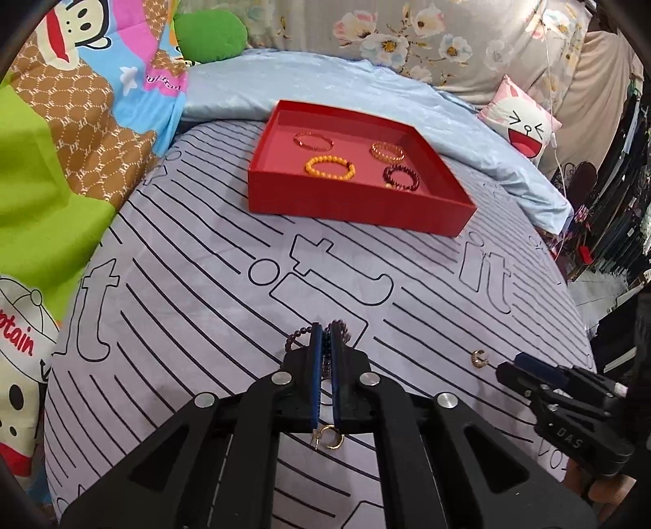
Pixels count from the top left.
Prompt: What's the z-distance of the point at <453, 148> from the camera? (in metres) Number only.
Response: 0.434

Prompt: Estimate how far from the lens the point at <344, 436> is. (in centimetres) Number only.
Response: 13.2

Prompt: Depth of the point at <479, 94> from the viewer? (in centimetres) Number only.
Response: 87.6

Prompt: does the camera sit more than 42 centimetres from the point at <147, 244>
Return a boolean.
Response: false

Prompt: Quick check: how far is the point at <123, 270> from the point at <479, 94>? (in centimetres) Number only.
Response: 147.8

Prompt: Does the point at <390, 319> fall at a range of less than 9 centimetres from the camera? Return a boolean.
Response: false

